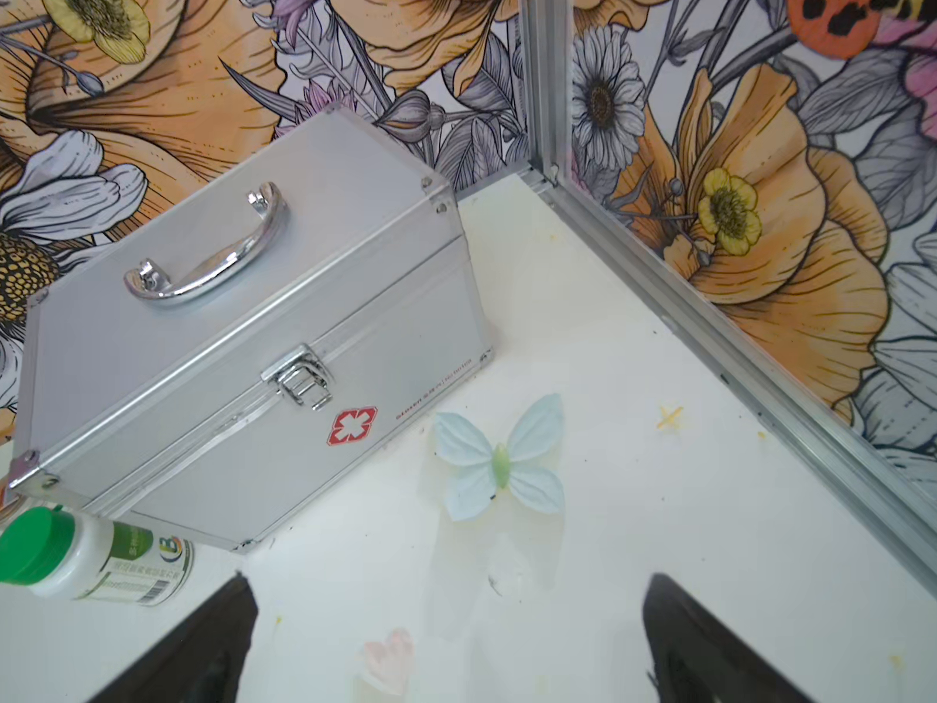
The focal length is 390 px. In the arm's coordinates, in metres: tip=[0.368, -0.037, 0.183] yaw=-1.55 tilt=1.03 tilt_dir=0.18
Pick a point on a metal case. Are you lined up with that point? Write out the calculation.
Metal case: at (235, 341)
Going straight down, the gripper lands at: (524, 612)
Gap right in the image ~ -0.121 m
Gap up in the image ~ 0.108 m
Image right, in the arm's axes = (cos(yaw), sin(yaw)) = (cos(-1.55), sin(-1.55)) = (0.021, -1.000)
Image up, in the arm's axes = (-sin(yaw), cos(yaw)) = (1.000, 0.021)
Move = gap right * image right + gap up * image up = -0.121 * (0.021, -1.000) + 0.108 * (1.000, 0.021) = (0.105, 0.123) m
New position = tip + move = (0.368, -0.037) + (0.105, 0.123) = (0.473, 0.086) m
Distance to move = sqrt(0.105**2 + 0.123**2) = 0.162 m
Lined up (within 0.02 m)? 0.162 >= 0.02, so no
